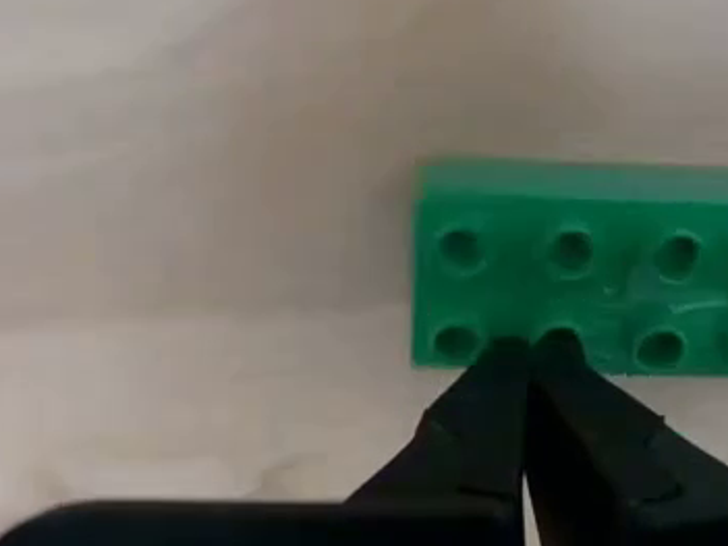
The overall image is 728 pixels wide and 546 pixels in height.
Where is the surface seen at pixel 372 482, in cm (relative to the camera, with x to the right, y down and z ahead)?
(0.1, 1.9, 6.3)

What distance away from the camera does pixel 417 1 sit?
103 mm

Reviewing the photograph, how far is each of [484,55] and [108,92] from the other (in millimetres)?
62

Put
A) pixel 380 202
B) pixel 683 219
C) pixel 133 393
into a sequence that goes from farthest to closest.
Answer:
pixel 133 393, pixel 380 202, pixel 683 219

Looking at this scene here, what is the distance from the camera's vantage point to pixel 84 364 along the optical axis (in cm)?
14.3

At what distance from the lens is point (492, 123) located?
0.109m

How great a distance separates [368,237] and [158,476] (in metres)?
0.073

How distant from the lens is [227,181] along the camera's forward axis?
0.397ft

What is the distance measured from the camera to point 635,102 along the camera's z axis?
10.4cm

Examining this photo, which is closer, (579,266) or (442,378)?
(579,266)

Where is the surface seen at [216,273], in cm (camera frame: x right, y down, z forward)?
(-2.6, 0.0, 12.9)

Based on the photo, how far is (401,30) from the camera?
105 millimetres

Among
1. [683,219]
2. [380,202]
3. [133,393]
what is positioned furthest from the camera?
[133,393]

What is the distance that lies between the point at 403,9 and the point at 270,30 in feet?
0.071

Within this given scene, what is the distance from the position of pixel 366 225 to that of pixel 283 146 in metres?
0.020

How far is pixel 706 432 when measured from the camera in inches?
5.04

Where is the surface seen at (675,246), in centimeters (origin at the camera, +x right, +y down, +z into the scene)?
(4.9, -0.4, 10.0)

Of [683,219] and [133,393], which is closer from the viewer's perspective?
[683,219]

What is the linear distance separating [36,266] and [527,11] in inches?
3.94

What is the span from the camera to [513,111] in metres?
0.108

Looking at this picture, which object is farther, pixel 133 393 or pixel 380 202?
pixel 133 393

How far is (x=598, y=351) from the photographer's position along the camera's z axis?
11.0 cm
